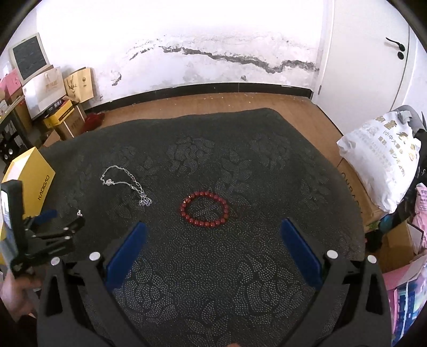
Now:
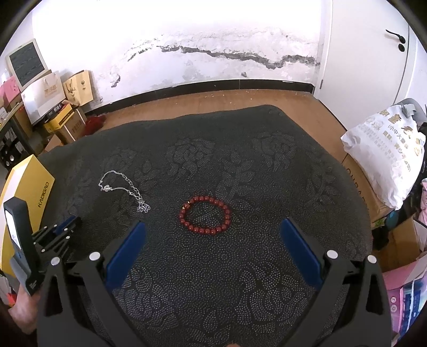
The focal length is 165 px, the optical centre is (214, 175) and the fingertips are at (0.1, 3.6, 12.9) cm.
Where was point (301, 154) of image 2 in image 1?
[296, 156]
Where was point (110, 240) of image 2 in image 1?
[111, 239]
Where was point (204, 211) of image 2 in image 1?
[204, 206]
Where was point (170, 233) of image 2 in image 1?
[171, 225]
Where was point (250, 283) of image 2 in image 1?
[247, 275]
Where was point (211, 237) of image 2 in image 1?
[210, 230]
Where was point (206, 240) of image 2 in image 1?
[206, 232]
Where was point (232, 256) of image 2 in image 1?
[230, 248]
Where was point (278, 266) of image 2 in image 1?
[274, 259]
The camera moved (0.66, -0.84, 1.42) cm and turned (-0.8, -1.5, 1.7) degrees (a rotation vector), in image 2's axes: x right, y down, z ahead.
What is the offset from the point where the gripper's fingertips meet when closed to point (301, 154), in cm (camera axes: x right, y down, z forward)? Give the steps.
In image 1: (296, 156)
Lens distortion: too large to triangulate
Estimated depth ≈ 28.1 cm
Right of the camera ≈ 16.6 cm
Down from the camera ≈ -3.8 cm
From the fingertips = (right, down, depth) - fingertips = (16.6, -3.8, 28.1) - (0.1, 3.6, 12.9) = (16.5, -7.4, 15.2) cm
Between the fingers? no
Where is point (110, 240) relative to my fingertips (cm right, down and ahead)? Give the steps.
In image 1: (111, 239)
Lens distortion: too large to triangulate
Estimated depth ≈ 20.4 cm
Right of the camera ≈ -16.3 cm
Down from the camera ≈ 10.2 cm
From the fingertips = (right, down, depth) - fingertips = (-16.3, 10.2, 20.4) - (0.1, 3.6, 12.9) = (-16.4, 6.6, 7.5) cm
Between the fingers? no
